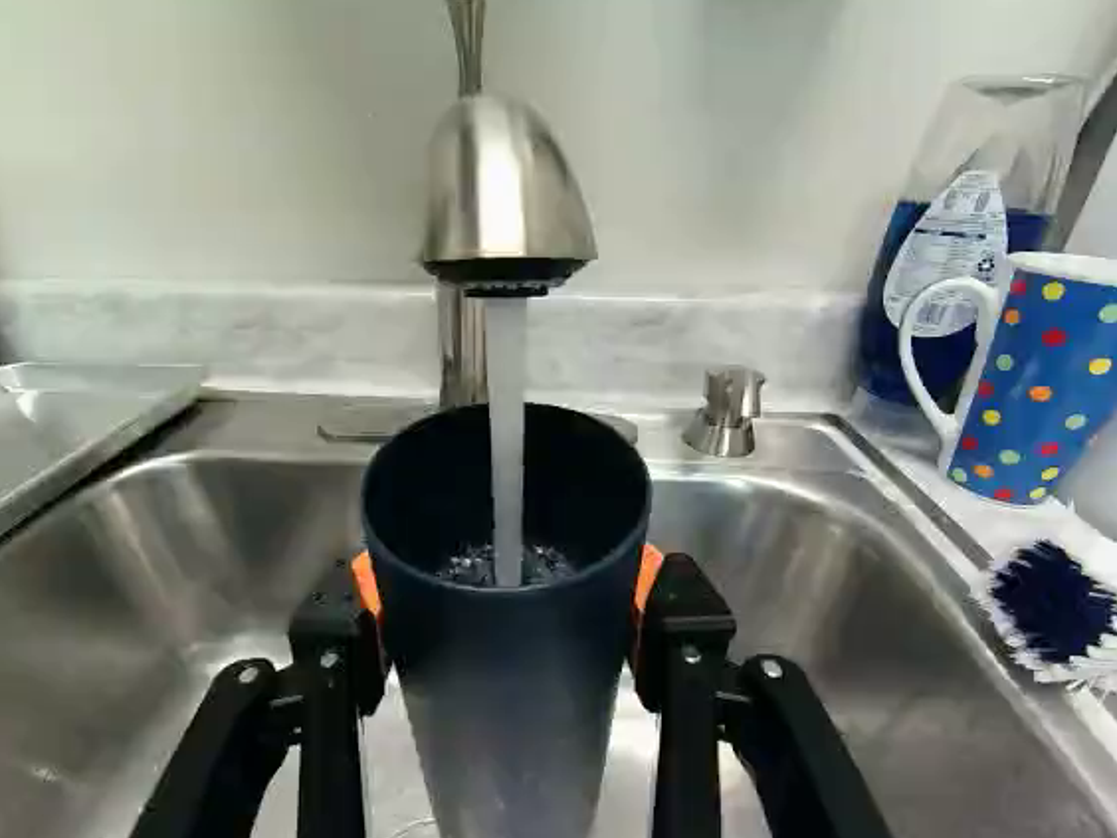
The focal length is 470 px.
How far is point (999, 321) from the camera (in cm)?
27.6
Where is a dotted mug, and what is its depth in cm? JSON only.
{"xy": [1044, 375], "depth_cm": 26.3}
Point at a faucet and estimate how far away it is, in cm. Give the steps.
Position in the image: (717, 432)
Opposite edges: (716, 454), (732, 366)
Apparent size = √((732 − 716)² + (454 − 366)²) = 89 px
True size ≈ 6.6 cm
Distance from the camera = focal length × true size ÷ apparent size = 470 × 6.6 ÷ 89 = 34.9 cm
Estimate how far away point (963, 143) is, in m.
0.323
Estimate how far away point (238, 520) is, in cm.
39.1
